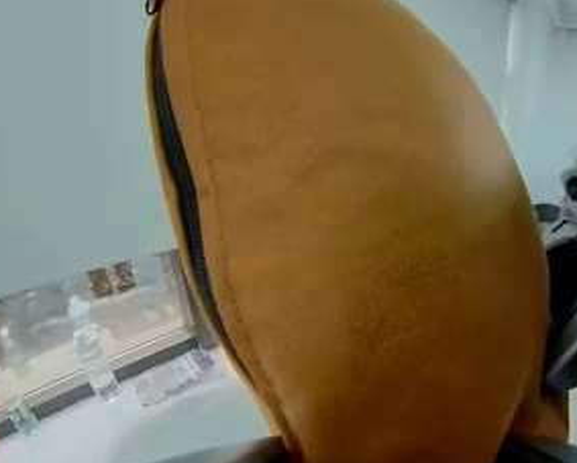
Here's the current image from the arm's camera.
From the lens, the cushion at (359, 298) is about 6.7 cm away.
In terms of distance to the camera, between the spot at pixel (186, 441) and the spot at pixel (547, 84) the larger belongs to the spot at pixel (547, 84).
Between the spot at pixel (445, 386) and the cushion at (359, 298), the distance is 3.3 cm.
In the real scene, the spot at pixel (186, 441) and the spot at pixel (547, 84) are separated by 399.4 cm, point to point.
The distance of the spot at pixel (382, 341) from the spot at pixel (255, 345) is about 2.9 cm.
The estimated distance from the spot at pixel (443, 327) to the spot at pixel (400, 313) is 1.3 cm.
